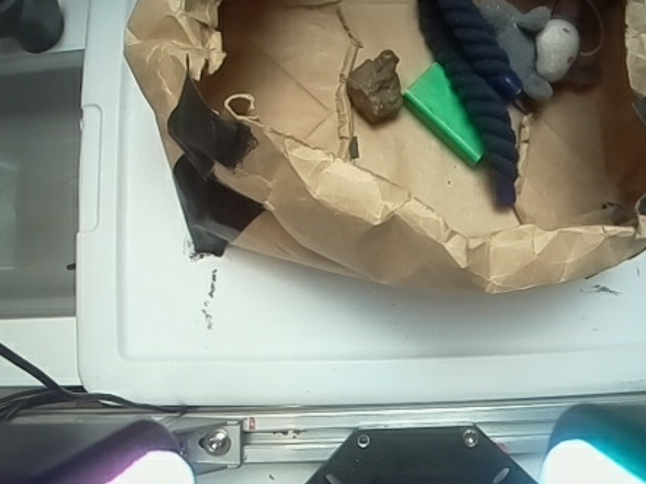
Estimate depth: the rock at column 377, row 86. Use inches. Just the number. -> 11.5
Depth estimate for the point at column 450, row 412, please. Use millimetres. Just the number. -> 284
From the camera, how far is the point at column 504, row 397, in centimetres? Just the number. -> 28.1
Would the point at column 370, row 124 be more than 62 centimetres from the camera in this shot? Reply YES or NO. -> NO
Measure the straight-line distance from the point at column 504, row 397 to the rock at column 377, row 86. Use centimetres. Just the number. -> 20.5
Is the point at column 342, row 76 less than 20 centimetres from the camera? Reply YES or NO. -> NO
